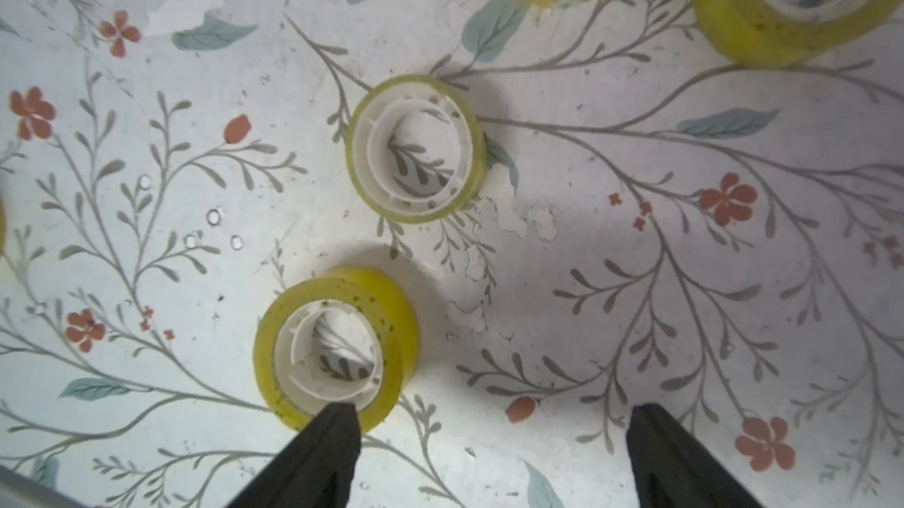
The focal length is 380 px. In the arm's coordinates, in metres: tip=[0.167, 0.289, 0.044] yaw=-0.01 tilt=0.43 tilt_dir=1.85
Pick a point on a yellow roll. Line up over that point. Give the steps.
Yellow roll: at (353, 294)
Spot straight below the gripper: (506, 369)
Gap right in the picture ≈ -0.044 m
Gap up in the picture ≈ 0.028 m
Picture right, in the arm's axes = (cos(yaw), sin(yaw)) = (cos(-0.01), sin(-0.01)) = (1.000, -0.010)
Picture up, in the arm's axes = (-sin(yaw), cos(yaw)) = (0.010, 1.000)
Move = gap right × picture right + gap up × picture up = -0.044 × (1.000, -0.010) + 0.028 × (0.010, 1.000) = (-0.044, 0.028) m
Goal = tip + move = (0.167, 0.289) + (-0.044, 0.028) = (0.123, 0.317) m
Length of the move = √((-0.044)² + 0.028²) = 0.052 m
Lined up before the move (within 0.02 m)? 0.052 ≥ 0.02, so no
